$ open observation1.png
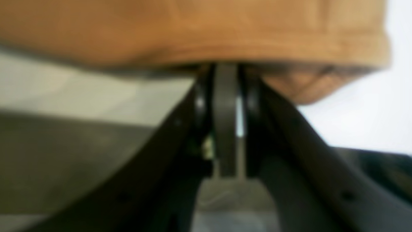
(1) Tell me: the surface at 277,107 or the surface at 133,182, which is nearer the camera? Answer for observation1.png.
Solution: The surface at 133,182
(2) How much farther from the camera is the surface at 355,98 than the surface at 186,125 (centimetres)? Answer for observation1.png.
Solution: 6.0 centimeters
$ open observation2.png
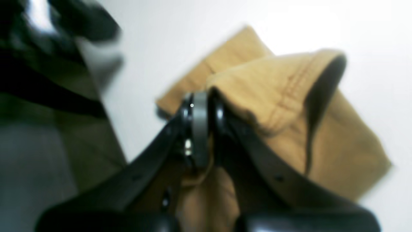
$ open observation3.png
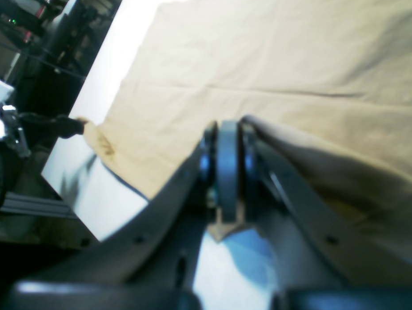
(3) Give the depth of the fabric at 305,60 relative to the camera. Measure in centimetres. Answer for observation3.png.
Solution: 24.8 centimeters
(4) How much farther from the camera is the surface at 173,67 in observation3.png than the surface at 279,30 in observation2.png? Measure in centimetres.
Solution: 22.0 centimeters
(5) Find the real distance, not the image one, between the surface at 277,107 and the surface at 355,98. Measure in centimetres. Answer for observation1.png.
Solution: 8.0 centimeters
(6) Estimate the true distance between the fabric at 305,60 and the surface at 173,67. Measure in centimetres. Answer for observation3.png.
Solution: 25.0 centimeters
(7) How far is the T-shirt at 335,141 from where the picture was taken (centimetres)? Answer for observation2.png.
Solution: 17.4 centimeters
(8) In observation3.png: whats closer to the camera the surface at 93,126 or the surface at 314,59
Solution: The surface at 314,59
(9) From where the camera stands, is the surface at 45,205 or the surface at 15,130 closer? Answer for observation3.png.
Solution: The surface at 15,130
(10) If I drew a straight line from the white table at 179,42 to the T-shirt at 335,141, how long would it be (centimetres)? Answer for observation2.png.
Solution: 22.6 centimeters
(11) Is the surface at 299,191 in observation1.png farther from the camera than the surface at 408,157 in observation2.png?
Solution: No
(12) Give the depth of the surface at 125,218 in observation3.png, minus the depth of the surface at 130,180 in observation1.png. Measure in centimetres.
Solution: 32.8 centimeters
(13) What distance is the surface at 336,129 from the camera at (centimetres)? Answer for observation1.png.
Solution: 15.2 centimeters
